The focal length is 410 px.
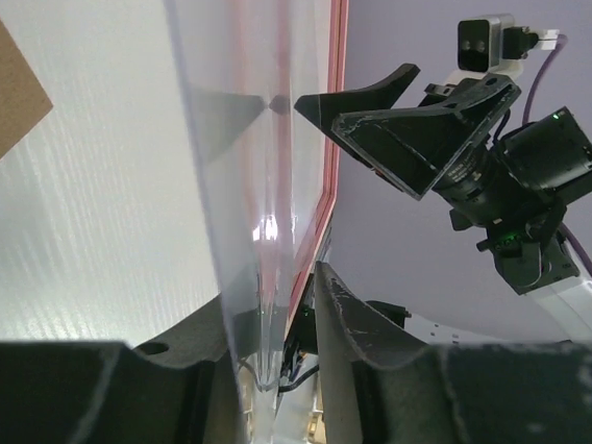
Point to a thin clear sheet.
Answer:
[237, 177]

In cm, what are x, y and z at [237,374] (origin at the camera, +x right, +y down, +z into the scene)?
(-1.3, 3.3, 8.7)

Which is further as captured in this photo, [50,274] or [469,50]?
[469,50]

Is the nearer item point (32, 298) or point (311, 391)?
point (32, 298)

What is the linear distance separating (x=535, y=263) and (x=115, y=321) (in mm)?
352

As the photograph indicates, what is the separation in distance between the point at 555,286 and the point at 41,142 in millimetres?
435

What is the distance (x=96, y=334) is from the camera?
16.4 cm

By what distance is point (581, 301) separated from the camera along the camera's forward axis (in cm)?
40.4

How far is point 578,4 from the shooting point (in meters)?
0.599

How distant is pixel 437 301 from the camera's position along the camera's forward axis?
34.06 inches

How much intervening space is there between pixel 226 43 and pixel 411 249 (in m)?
0.680

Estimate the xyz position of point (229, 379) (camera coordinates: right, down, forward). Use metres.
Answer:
(-0.013, 0.030, 0.078)

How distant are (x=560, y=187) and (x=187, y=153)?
30.9cm

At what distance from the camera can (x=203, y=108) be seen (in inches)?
8.58

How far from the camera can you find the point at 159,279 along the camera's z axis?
0.208 m

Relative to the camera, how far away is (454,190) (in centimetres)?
34.3

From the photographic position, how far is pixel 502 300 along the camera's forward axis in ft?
2.731
